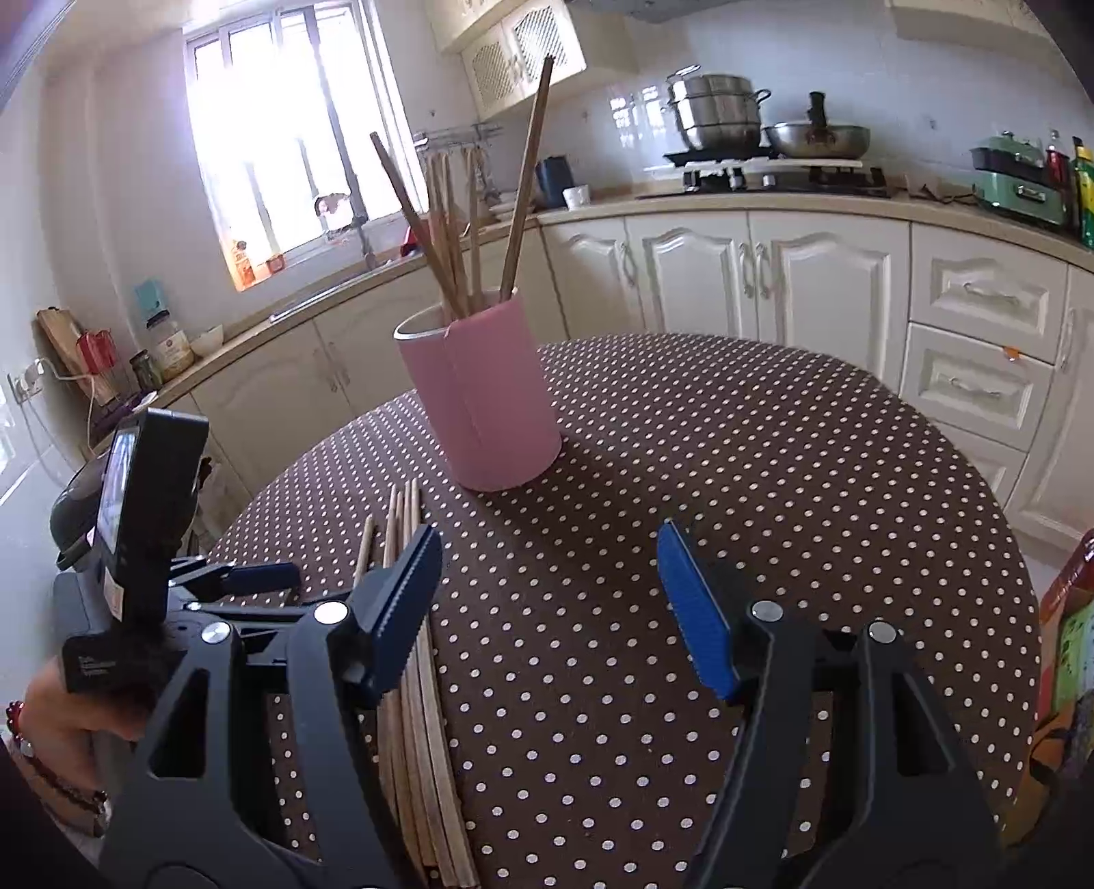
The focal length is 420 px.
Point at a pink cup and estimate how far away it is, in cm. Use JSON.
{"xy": [476, 371], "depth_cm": 24.6}
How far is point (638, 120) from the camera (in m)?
1.54
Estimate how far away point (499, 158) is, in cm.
200.3
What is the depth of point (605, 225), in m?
1.31
